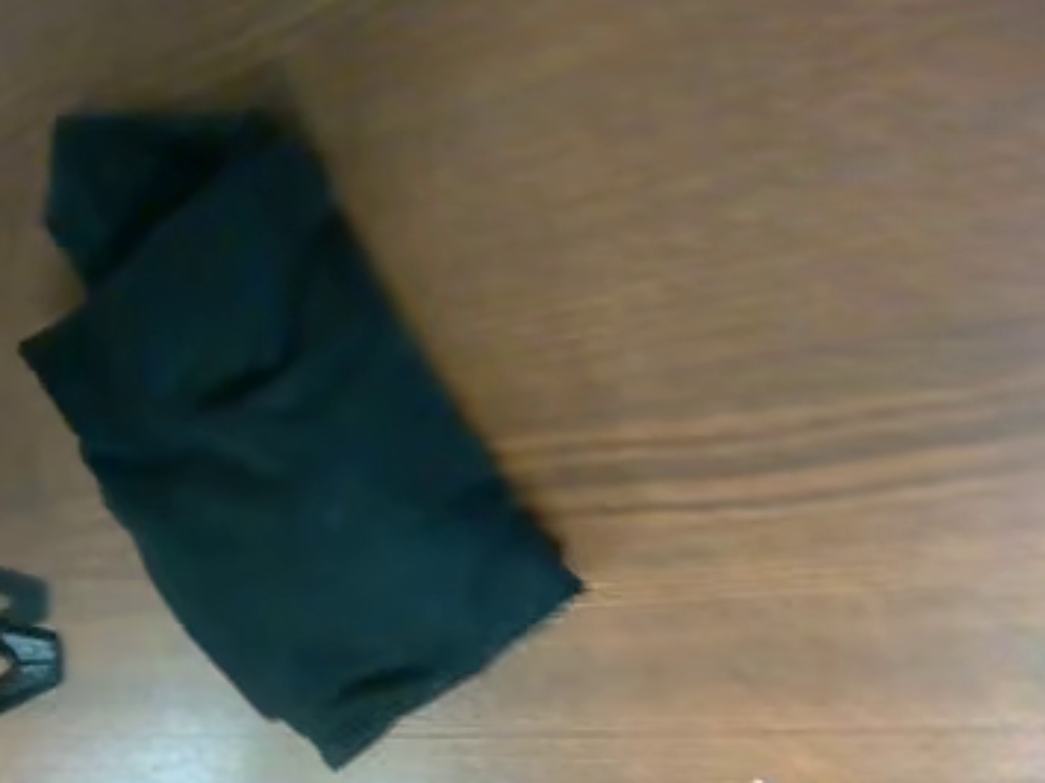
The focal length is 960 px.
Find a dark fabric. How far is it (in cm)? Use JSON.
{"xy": [351, 557], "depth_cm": 33.3}
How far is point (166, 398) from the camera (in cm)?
33.8
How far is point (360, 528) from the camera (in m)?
0.330
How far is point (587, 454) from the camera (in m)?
0.297
